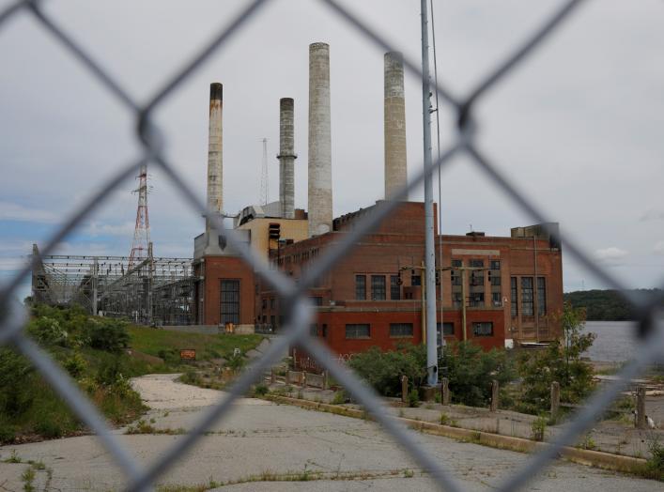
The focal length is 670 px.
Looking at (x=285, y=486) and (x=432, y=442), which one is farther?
(x=432, y=442)

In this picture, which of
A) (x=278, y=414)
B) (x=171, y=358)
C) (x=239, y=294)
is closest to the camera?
(x=278, y=414)

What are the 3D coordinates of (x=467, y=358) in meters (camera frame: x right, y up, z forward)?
(3.39, -2.81, 16.69)

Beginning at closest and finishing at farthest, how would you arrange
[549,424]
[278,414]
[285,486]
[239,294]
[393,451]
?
[285,486]
[393,451]
[549,424]
[278,414]
[239,294]

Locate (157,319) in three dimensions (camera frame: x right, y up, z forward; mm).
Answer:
(-14480, -6111, 55188)

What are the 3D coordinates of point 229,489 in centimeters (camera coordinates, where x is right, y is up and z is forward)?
(-105, -251, 684)

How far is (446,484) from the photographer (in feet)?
4.02

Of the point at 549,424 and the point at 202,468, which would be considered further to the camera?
the point at 549,424

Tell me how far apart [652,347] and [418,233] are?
38.4 metres

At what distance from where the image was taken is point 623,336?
67.5 inches

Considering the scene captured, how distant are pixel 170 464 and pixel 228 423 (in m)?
11.2

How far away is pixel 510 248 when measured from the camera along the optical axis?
5488cm

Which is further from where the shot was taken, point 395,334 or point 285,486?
point 395,334

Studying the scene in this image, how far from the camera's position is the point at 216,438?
10305 mm

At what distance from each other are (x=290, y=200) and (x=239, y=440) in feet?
173

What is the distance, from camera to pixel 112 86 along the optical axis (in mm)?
1383

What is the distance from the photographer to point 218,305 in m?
52.9

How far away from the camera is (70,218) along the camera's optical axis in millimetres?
1311

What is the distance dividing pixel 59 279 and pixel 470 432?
6721mm

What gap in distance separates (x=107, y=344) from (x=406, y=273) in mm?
20722

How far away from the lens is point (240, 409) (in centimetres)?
1475

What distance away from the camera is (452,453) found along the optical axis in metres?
8.95

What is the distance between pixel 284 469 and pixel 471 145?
7208 mm
